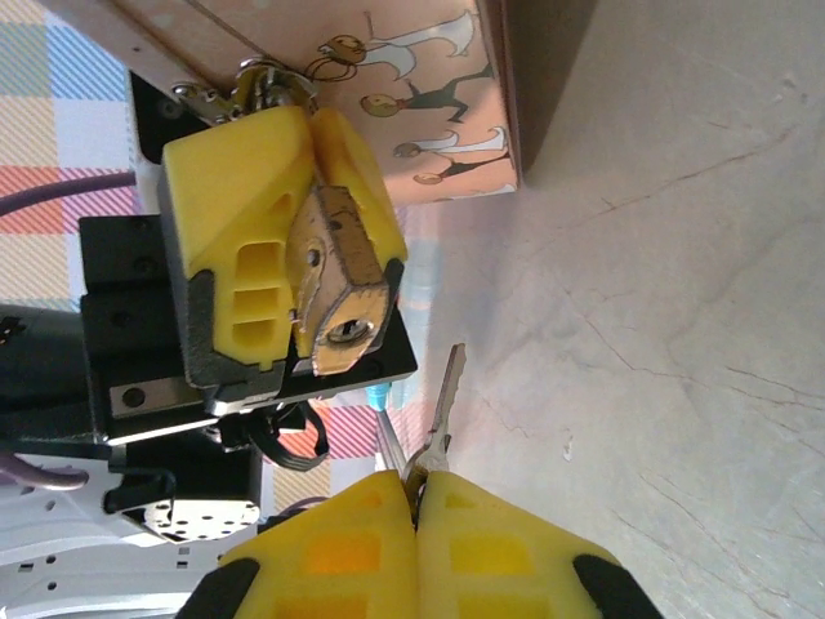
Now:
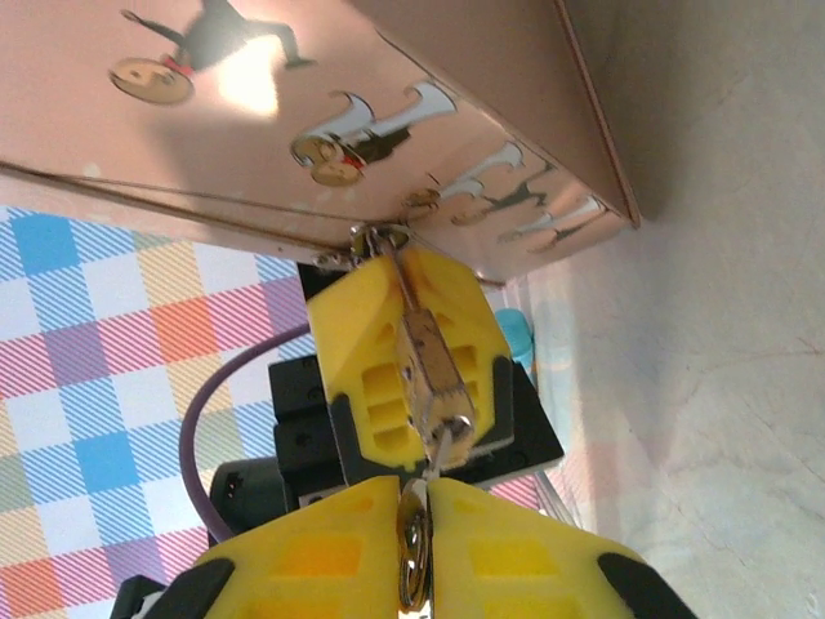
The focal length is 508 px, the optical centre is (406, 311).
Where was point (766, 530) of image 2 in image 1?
[548, 396]
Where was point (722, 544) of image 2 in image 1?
[514, 424]
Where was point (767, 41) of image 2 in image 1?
out of view
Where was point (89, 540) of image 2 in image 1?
out of view
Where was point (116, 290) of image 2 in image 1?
out of view
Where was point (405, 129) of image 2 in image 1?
out of view
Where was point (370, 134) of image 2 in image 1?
out of view
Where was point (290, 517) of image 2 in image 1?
on the gripper
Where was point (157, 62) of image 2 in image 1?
out of view
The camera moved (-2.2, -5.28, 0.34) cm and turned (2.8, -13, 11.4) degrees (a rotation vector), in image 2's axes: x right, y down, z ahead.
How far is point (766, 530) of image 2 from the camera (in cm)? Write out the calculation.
Match in image 1: (548, 396)
Lens distortion: small
With the camera's turn undone = (548, 396) rotated by (-2.8, 13, -11.4) degrees = (703, 386)
Disparity in y = 386 - 530 = -144 px
Pixels from centre = 386 - 311 = 75 px
Depth = (focal length * move down - pixels from centre * move ahead) / disparity = (508 * (-5.28) - 75 * 0.34) / (-144) = (-2682.24 - 25.5) / (-144) = -2707.74 / (-144) = 18.8 cm
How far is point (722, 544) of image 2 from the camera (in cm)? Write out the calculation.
Match in image 1: (514, 424)
Lens distortion: small
With the camera's turn undone = (514, 424) rotated by (-2.8, 13, -11.4) degrees = (670, 423)
Disparity in y = 423 - 544 = -121 px
Pixels from centre = 423 - 311 = 112 px
Depth = (focal length * move down - pixels from centre * move ahead) / disparity = (508 * (-5.28) - 112 * 0.34) / (-121) = (-2682.24 - 38.08) / (-121) = -2720.32 / (-121) = 22.5 cm
